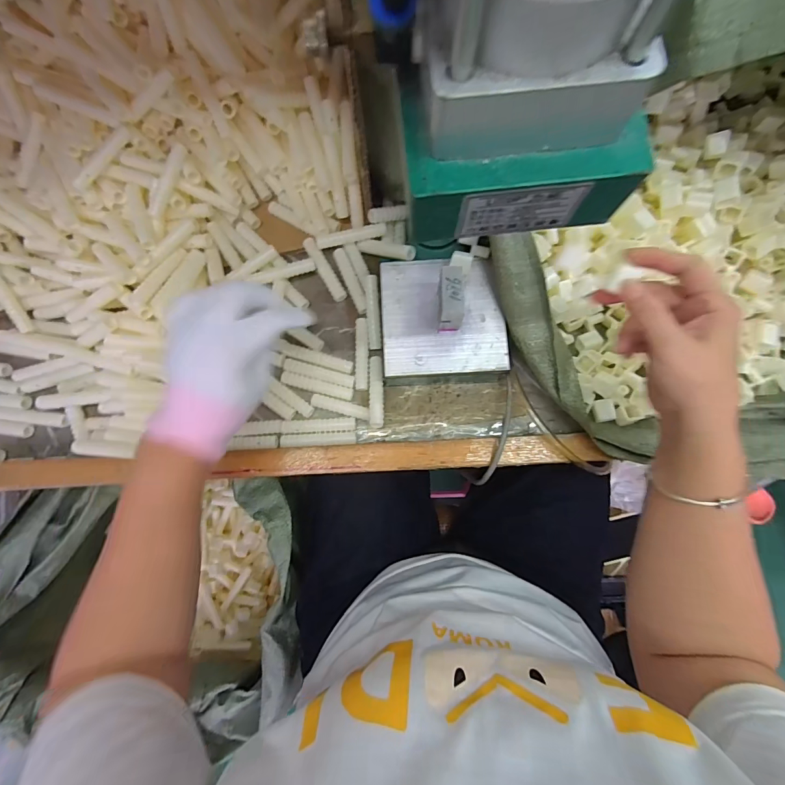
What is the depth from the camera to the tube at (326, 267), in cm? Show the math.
Edge pixels: (306, 238), (342, 300)
Physical size parallel to the image plane: about 8.1 cm
Size in pixels = sqrt((342 - 306)^2 + (300 - 238)^2) = 72 px
Focal length: about 400 px
Distance from the camera = focal length * physical size / size in pixels = 400 * 8.1 / 72 = 45.0 cm
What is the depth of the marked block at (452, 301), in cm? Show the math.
Edge pixels: (452, 265), (451, 330)
Physical size parallel to the image plane: about 6.2 cm
Size in pixels = sqrt((452 - 451)^2 + (330 - 265)^2) = 65 px
Distance from the camera = focal length * physical size / size in pixels = 400 * 6.2 / 65 = 38.2 cm
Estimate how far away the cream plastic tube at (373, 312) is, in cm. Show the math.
Edge pixels: (371, 274), (375, 350)
Physical size parallel to the image plane: about 8.3 cm
Size in pixels = sqrt((375 - 371)^2 + (350 - 274)^2) = 76 px
Distance from the camera = focal length * physical size / size in pixels = 400 * 8.3 / 76 = 43.7 cm
